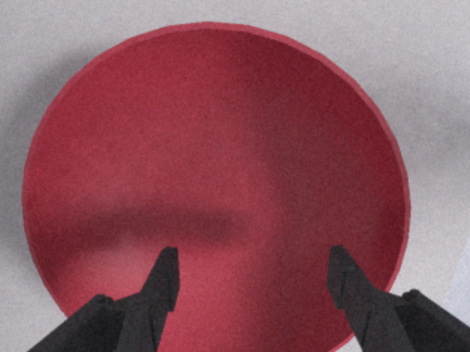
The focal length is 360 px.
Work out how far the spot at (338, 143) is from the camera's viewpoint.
It's about 0.178 metres away.
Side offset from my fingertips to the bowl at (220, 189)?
It's 0.018 metres left.
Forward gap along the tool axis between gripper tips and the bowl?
The bowl: 0.046 metres.
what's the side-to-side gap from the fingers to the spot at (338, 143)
From here, 0.043 metres right.
